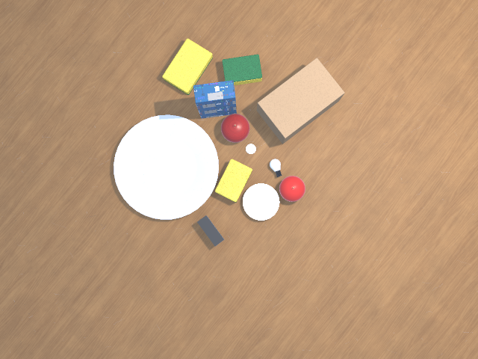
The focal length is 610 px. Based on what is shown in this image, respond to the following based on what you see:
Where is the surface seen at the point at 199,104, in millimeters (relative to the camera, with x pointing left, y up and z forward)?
(86, 162, 1328)

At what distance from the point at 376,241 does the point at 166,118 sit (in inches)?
22.83

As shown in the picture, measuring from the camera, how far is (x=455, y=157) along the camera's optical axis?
1.477 metres

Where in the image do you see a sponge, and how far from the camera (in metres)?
(233, 180), 1.441 metres

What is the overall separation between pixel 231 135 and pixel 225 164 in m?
0.085

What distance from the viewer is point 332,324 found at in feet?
4.739

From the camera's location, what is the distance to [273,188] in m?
1.458

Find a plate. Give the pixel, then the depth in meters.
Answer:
(166,167), 1.477 meters

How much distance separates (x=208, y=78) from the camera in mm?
1499

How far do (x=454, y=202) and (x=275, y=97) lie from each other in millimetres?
499

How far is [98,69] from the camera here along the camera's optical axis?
1503 mm

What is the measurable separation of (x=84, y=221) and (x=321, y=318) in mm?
610

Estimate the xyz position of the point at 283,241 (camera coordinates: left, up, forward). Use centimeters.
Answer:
(-10.6, -14.7, 146.3)

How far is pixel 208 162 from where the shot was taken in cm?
146.8

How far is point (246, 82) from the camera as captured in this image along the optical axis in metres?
1.484

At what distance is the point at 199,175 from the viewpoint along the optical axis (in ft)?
4.826
